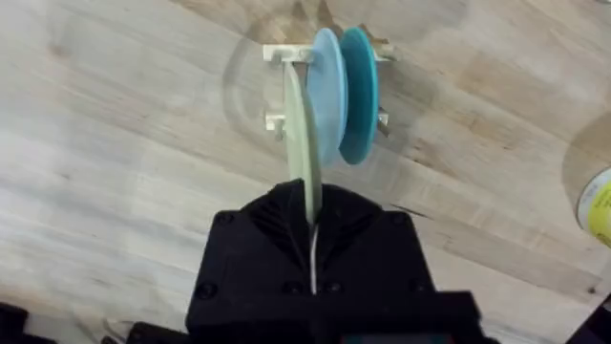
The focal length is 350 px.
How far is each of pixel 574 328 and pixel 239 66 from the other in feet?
1.958

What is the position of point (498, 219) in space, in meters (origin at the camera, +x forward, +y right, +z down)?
(0.435, 0.236, 0.065)

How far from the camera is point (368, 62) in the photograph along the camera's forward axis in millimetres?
249

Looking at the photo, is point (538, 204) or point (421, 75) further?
point (538, 204)

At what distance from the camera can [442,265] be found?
454mm

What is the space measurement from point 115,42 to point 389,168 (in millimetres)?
308

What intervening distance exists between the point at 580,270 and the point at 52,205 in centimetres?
66.8

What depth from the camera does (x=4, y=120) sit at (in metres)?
0.349

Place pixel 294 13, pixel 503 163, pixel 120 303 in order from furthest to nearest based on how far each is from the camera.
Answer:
1. pixel 120 303
2. pixel 503 163
3. pixel 294 13

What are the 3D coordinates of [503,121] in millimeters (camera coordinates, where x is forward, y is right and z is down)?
(388, 216, -50)

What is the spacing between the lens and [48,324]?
44.3 cm

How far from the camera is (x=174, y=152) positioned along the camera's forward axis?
373 millimetres

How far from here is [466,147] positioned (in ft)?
1.300

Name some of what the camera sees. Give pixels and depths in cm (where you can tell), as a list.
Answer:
- teal plate [361,96]: 26.1 cm
- light blue plate [327,91]: 27.9 cm
- cream-yellow plate [303,134]

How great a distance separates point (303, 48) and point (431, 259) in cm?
30.7

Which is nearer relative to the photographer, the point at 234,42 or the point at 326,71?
the point at 326,71

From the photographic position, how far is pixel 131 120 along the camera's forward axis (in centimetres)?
35.8

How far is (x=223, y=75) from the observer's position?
34.8cm
